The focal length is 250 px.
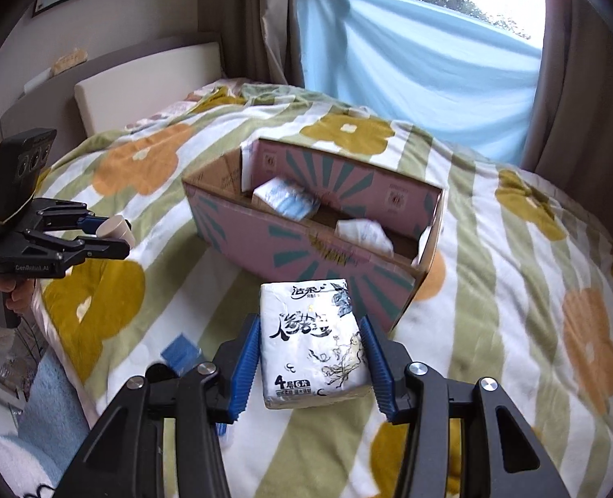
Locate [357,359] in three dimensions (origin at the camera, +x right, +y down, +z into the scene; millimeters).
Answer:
(21, 46, 96)

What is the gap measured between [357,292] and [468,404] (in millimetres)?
177

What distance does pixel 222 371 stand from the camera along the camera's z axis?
0.074 m

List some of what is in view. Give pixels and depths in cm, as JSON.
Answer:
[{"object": "white tissue pack", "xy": [312, 342], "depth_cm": 10.2}]

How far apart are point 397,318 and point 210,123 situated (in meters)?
0.610

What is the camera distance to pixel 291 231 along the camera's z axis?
0.231m

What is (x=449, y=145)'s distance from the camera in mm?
674

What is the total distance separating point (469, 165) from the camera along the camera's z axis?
1.857 feet

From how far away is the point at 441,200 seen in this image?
263mm

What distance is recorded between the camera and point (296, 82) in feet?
3.268

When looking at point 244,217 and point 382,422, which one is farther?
point 244,217

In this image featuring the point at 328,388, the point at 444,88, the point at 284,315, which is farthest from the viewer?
the point at 444,88

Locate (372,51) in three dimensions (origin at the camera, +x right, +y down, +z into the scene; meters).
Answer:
(0.280, -0.861, 0.800)

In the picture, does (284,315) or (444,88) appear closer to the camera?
(284,315)

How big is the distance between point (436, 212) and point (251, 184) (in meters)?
0.302

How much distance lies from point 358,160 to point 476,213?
316 mm

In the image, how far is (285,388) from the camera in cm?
8.8

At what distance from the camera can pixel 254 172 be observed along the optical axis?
0.416 meters
